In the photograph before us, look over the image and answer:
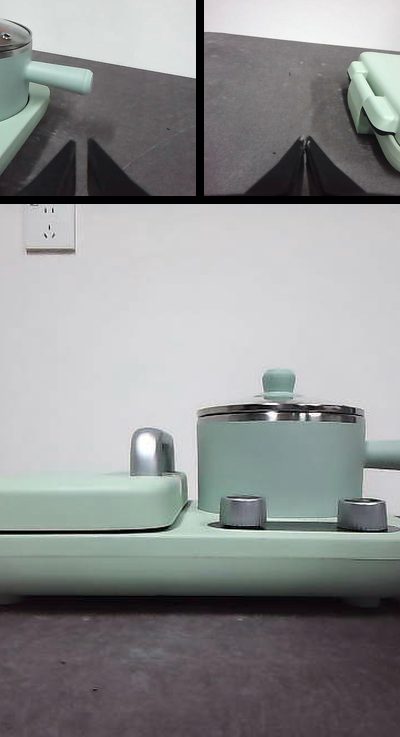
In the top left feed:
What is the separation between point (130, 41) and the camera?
2.353ft

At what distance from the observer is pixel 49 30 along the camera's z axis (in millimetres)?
730

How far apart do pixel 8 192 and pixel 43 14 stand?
53.5 centimetres

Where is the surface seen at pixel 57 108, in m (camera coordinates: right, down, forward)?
(-0.071, 0.019, 0.474)

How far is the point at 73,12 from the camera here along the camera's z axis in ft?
2.312

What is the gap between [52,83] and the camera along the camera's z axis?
32.1cm

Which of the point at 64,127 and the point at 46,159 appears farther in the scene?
the point at 64,127

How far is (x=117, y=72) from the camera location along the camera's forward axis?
2.242 feet

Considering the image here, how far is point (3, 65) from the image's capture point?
28.7 centimetres

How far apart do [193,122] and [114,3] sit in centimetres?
35.9

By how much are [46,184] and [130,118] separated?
0.407 m

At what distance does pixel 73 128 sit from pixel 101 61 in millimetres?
356

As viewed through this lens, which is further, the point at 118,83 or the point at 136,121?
the point at 118,83

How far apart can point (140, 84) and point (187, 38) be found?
188 millimetres

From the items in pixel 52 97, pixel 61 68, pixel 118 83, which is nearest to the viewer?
pixel 61 68

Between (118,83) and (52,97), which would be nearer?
(52,97)

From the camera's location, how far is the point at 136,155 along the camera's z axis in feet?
1.285

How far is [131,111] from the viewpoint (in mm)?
509

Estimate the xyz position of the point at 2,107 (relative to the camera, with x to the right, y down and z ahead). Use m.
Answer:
(-0.111, 0.011, 0.310)

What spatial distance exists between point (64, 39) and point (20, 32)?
0.410 meters

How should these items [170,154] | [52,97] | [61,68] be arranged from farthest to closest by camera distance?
[52,97]
[170,154]
[61,68]

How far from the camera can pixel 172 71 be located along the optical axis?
0.735 m

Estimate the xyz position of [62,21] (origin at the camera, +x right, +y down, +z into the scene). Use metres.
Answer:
(-0.096, -0.205, 0.717)
